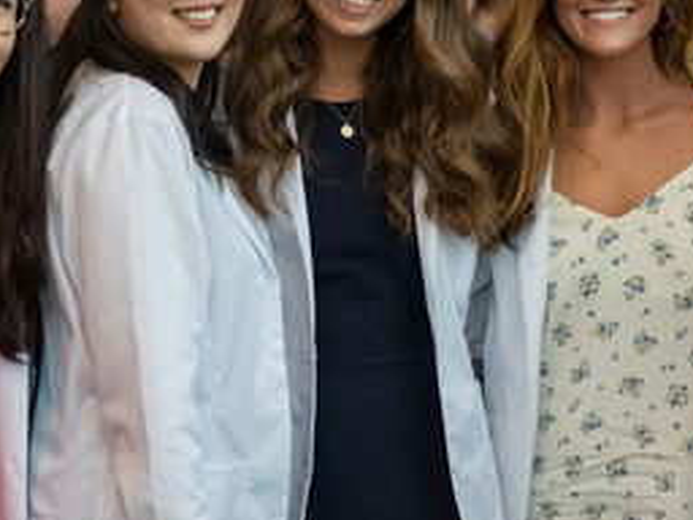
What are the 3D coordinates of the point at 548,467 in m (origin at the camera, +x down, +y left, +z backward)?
(0.36, -0.35, -2.27)

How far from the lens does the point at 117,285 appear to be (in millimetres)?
1818

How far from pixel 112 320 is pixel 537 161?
86 centimetres

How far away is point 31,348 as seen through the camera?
1935 mm

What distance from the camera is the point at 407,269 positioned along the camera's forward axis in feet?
7.30

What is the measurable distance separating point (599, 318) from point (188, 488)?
31.8 inches

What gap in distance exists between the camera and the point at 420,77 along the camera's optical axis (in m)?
2.31

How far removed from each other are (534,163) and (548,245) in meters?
0.15

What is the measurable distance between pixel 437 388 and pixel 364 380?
0.13 meters

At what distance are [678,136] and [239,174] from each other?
31.5 inches

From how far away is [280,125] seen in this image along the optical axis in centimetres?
223

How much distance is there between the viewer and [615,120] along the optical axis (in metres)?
2.42

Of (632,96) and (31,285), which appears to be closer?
(31,285)

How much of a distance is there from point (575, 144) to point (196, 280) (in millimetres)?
849

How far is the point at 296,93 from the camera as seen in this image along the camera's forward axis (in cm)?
228

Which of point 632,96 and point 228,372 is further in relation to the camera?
point 632,96

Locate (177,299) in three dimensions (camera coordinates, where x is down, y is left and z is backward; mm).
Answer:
(54, 234, -1838)

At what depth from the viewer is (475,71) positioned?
2.35m

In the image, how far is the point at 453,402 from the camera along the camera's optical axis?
218 centimetres

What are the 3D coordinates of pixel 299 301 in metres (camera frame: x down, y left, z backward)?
(0.07, 0.08, -2.16)

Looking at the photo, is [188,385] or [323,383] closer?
[188,385]
